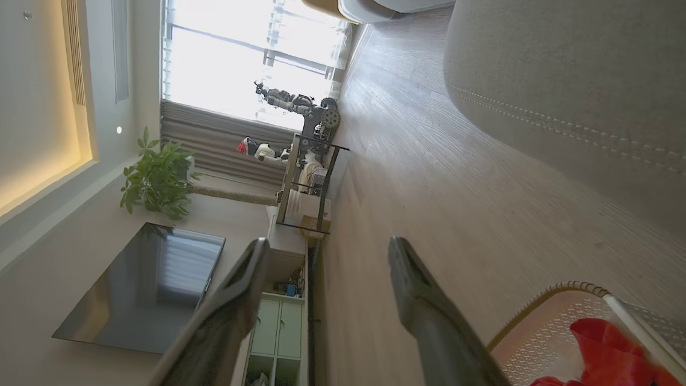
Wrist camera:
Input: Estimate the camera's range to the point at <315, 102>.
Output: Around 3.84 meters
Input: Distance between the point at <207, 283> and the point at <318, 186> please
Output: Around 1.40 meters
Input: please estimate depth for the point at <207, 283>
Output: Around 2.42 meters
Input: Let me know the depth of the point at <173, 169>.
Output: Around 3.50 meters
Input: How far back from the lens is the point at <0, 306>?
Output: Around 1.92 meters
